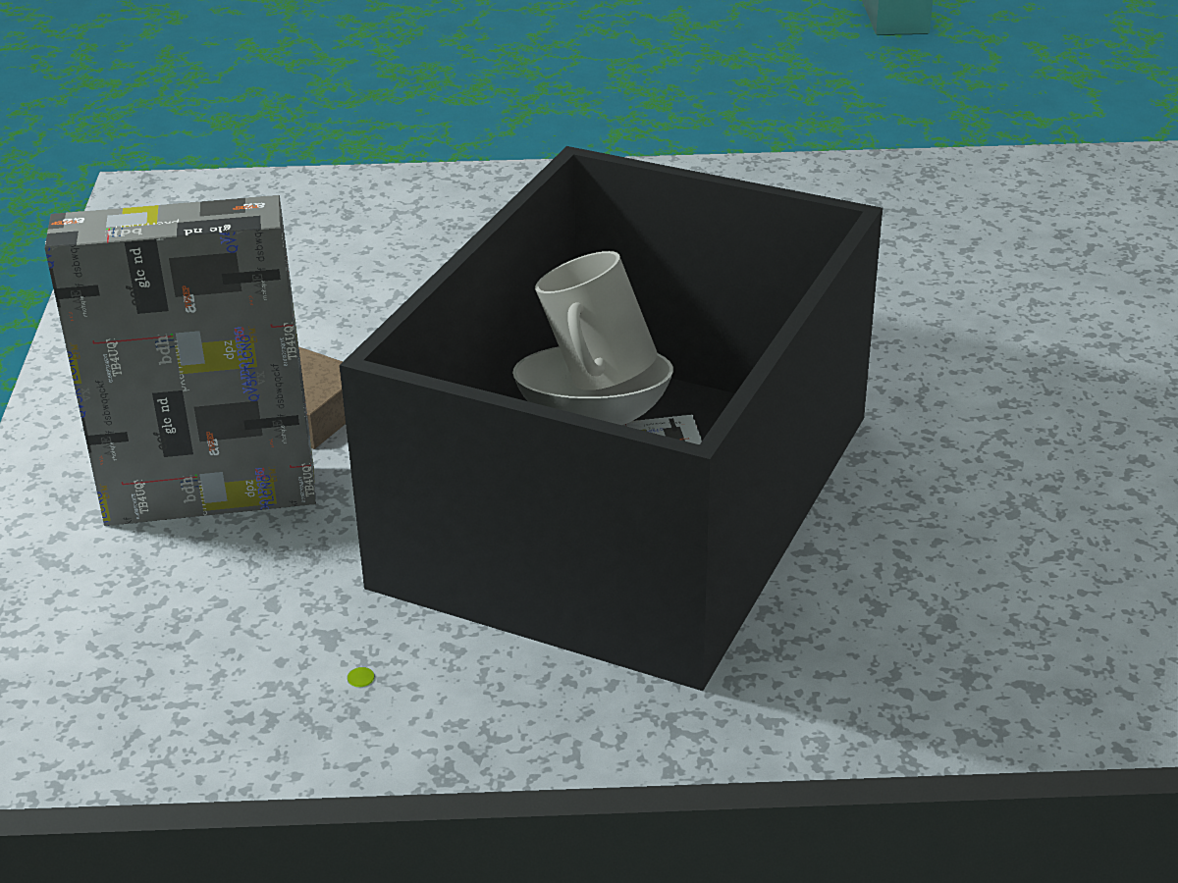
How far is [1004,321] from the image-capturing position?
182.7 cm

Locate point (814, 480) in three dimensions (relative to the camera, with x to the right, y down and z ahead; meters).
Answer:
(0.194, 0.033, 1.569)

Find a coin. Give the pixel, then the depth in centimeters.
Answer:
(360, 677), 141.3 centimeters

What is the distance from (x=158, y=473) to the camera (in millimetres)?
1552

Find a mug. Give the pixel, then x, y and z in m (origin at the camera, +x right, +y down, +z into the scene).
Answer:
[597,321], at (0.007, -0.100, 1.520)

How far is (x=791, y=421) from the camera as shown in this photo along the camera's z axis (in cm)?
145.2

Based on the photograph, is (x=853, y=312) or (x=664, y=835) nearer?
(x=664, y=835)

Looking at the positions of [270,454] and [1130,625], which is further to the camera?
[270,454]

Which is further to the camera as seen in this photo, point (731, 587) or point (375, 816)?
point (731, 587)

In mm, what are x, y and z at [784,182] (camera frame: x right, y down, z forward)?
(223, -294, 2075)

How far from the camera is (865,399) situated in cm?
167.8

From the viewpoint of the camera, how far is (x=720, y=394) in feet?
5.649

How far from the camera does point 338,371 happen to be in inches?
66.83

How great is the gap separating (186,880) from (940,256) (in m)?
1.164

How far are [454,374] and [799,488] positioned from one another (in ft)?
1.000

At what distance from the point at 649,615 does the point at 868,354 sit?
398 mm

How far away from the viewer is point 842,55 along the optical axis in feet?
12.844

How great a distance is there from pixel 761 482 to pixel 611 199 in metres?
0.375

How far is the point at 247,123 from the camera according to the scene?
3685mm
